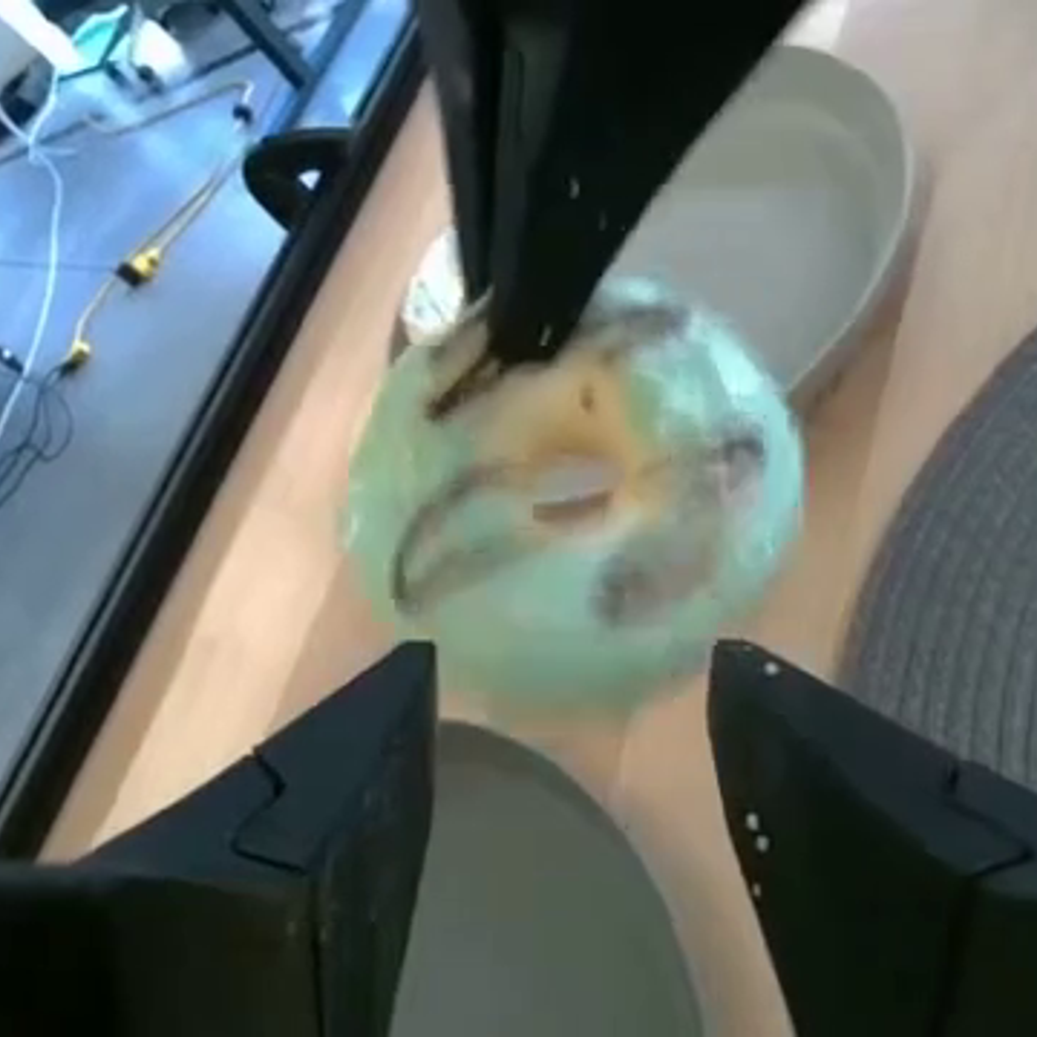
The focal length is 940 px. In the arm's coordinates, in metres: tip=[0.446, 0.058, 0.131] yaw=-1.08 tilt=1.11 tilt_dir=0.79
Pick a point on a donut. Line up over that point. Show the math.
Donut: pixel (571, 534)
Spot straight below the gripper: (864, 944)
Error right in the image ≈ -0.009 m
Error up in the image ≈ 0.040 m
Image right, in the arm's axes = (cos(yaw), sin(yaw)) = (cos(-1.08), sin(-1.08)) = (0.471, -0.882)
Image up, in the arm's axes = (-sin(yaw), cos(yaw)) = (0.882, 0.471)
Move = error right × image right + error up × image up = -0.009 × (0.471, -0.882) + 0.040 × (0.882, 0.471) = (0.031, 0.027) m
Goal = tip + move = (0.446, 0.058) + (0.031, 0.027) = (0.477, 0.085) m
Length of the move = √(0.031² + 0.027²) = 0.041 m
Lined up to begin with (within 0.02 m)? 0.041 ≥ 0.02, so no
